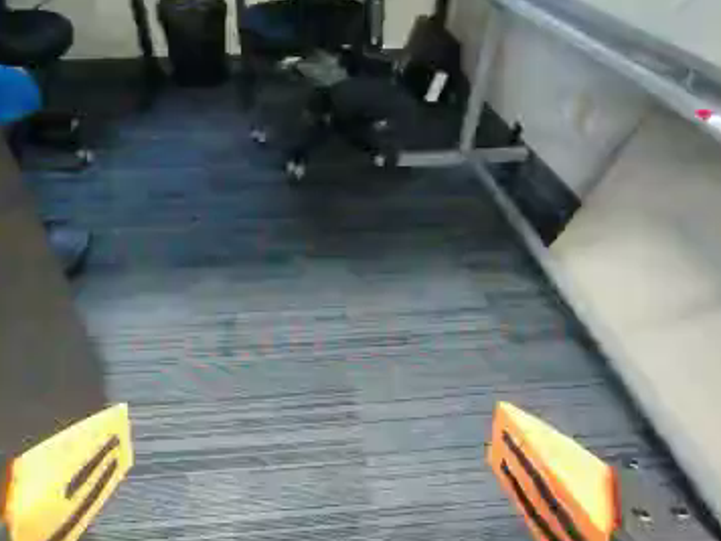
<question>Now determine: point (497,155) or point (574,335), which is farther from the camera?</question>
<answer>Point (497,155).</answer>
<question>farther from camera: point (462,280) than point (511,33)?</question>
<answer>No.</answer>
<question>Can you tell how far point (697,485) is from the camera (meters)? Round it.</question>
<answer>Approximately 1.0 m.</answer>
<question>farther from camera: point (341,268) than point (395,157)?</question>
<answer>No.</answer>
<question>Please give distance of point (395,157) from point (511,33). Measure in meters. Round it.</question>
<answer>Approximately 0.8 m.</answer>
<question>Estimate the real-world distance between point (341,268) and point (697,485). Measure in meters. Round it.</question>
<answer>Approximately 1.0 m.</answer>
